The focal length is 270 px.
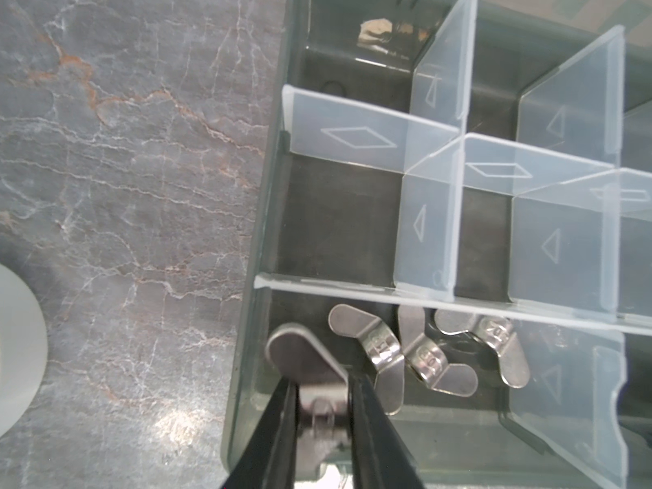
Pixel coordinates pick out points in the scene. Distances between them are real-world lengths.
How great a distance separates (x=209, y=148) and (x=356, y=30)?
0.328ft

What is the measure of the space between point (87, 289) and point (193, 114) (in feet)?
0.33

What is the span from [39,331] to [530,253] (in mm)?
255

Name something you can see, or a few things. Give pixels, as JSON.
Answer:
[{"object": "silver wing nut", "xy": [298, 346]}]

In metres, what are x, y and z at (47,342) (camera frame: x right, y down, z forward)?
(-0.136, 0.045, 0.133)

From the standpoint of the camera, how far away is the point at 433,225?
0.12 m

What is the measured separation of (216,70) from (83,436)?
0.19 metres

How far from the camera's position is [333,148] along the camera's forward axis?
13.9 cm

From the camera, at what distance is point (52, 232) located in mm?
136

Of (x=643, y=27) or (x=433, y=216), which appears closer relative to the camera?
(x=433, y=216)

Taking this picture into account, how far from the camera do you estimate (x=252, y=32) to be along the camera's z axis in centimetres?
15.7

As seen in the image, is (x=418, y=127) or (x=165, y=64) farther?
(x=165, y=64)

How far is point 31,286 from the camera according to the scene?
0.436ft

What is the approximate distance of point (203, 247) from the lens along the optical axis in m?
0.15

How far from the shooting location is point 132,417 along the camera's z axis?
13.7cm

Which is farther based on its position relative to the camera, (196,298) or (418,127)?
(196,298)

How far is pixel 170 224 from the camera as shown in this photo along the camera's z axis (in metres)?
0.14

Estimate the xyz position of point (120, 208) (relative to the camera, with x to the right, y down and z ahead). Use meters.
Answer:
(-0.108, -0.018, 0.141)
